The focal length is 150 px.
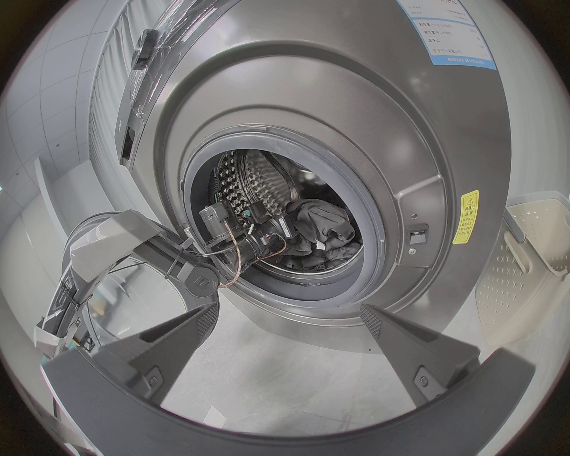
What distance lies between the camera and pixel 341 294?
0.746 feet

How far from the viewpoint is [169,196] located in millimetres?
251

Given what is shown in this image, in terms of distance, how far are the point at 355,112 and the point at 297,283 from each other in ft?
1.091

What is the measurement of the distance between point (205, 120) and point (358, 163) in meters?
0.160

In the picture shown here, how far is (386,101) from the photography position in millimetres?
73

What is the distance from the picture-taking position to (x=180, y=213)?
0.900 feet

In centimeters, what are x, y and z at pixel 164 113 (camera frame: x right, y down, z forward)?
(-15.1, -14.4, 13.4)

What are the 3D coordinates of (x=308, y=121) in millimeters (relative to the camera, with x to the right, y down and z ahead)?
(19, -84, 107)

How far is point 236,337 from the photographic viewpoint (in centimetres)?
60.0

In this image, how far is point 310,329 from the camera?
1.167 feet

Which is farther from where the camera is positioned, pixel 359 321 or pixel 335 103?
pixel 359 321

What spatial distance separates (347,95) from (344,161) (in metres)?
0.051

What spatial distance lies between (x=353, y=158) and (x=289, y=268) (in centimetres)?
30.6

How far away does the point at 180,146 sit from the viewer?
17.0 cm

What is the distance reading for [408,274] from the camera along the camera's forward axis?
0.487 ft

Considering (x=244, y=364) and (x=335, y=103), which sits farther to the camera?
(x=244, y=364)

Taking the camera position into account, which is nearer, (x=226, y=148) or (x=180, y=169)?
(x=226, y=148)
